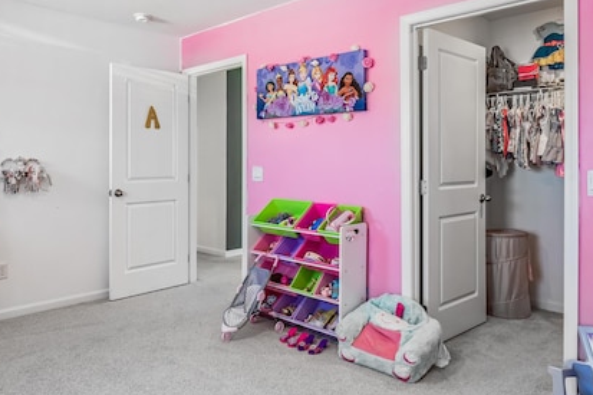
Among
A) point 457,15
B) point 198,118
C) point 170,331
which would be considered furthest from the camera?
point 198,118

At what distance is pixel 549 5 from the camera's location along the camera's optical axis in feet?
11.6

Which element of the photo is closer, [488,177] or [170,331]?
[170,331]

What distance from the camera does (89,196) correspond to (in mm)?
3781

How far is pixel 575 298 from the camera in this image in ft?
7.84

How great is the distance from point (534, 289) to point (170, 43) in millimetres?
3717

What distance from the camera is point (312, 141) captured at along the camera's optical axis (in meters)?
3.40

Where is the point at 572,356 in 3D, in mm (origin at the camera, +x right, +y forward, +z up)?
(1269, 2405, -730)

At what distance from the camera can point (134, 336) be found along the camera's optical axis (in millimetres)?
3065

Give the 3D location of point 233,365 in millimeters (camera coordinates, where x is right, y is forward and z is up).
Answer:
(-360, 2695, -924)

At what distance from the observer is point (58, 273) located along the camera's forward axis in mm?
3628

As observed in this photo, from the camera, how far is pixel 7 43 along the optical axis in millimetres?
3216

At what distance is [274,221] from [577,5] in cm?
219

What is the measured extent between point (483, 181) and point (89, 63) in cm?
319

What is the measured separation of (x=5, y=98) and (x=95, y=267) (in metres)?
1.52

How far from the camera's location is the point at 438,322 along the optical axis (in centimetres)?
289

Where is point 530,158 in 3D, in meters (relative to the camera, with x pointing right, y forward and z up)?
(1.66, 3.55, 0.29)

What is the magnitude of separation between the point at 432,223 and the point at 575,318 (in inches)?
34.3

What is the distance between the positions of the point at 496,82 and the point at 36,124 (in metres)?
3.53

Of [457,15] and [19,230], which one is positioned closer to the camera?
[457,15]

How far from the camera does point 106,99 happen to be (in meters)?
3.84

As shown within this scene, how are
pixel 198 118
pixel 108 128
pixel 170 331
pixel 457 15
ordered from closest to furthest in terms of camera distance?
pixel 457 15 → pixel 170 331 → pixel 108 128 → pixel 198 118

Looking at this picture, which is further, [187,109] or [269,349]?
[187,109]
